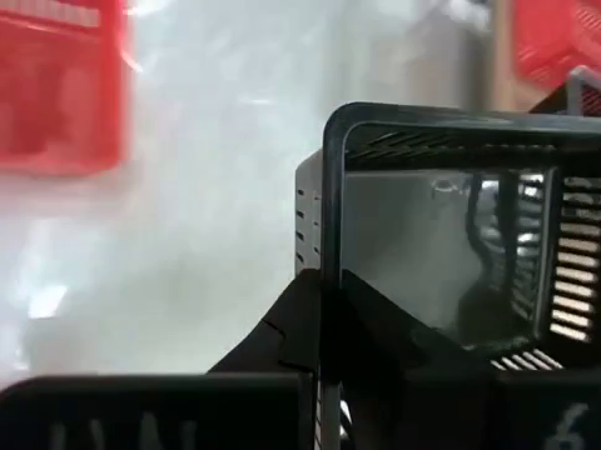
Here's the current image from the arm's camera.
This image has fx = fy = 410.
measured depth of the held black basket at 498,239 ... 7 in
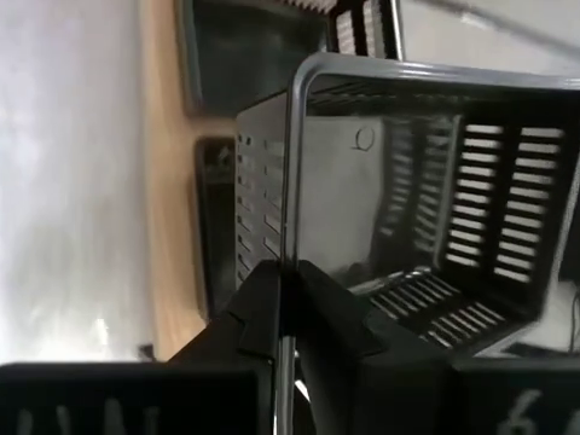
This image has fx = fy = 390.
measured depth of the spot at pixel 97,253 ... 9 in
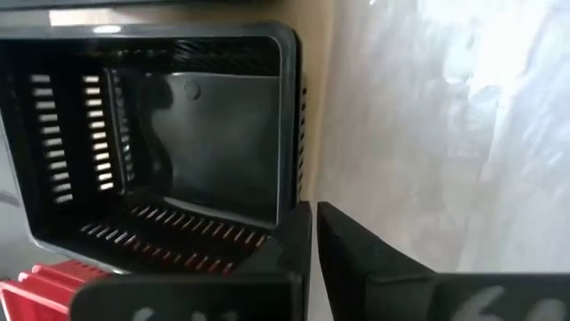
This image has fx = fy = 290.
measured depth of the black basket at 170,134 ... 9 in
